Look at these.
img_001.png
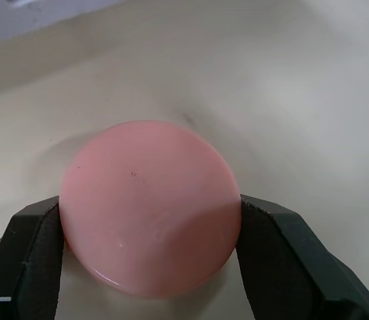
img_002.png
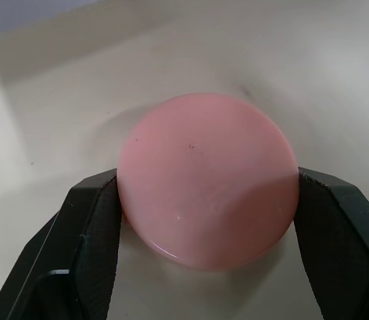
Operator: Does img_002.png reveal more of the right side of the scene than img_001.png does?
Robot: No.
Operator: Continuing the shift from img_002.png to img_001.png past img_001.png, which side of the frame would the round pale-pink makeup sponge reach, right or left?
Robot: Left.
